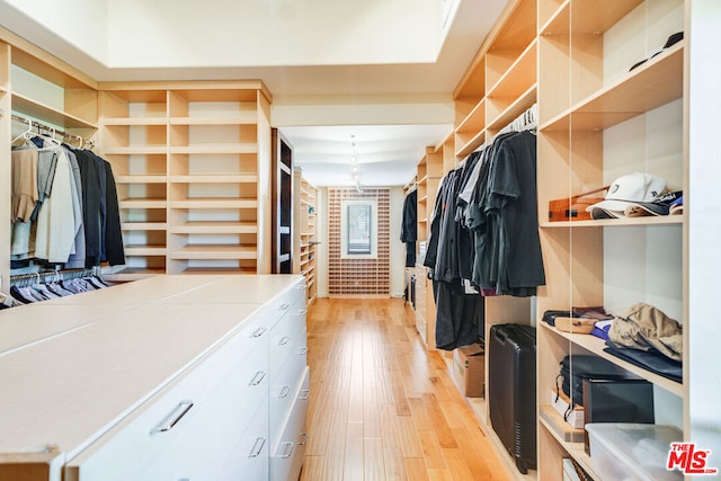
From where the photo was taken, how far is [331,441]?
202 cm

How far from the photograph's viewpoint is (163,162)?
294 cm

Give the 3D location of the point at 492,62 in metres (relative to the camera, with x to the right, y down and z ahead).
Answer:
(0.81, -1.09, 2.12)

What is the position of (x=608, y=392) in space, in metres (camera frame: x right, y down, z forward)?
(0.89, 0.55, 1.25)

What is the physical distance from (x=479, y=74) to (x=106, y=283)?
124 inches

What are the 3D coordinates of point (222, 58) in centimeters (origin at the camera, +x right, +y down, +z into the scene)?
(-95, -126, 239)

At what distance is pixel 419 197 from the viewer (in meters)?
4.54

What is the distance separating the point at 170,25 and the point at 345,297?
5.22 metres

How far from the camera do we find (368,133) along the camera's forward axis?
331 centimetres

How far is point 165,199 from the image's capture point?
2871 mm

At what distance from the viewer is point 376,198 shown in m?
6.93

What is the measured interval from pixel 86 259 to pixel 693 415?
302 centimetres

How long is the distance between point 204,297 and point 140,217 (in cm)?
207

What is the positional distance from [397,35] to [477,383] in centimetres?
249

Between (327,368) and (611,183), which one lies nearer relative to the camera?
(611,183)

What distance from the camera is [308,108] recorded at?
9.69ft

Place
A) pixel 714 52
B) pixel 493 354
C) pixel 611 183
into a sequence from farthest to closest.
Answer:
1. pixel 493 354
2. pixel 611 183
3. pixel 714 52

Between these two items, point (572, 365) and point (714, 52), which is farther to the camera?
point (572, 365)

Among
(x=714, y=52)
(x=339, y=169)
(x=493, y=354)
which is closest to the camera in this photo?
(x=714, y=52)

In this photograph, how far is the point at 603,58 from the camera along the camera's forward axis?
1.44 meters

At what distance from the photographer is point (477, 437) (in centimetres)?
209

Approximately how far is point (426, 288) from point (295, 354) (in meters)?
2.37

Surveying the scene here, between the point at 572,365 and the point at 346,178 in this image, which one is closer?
the point at 572,365
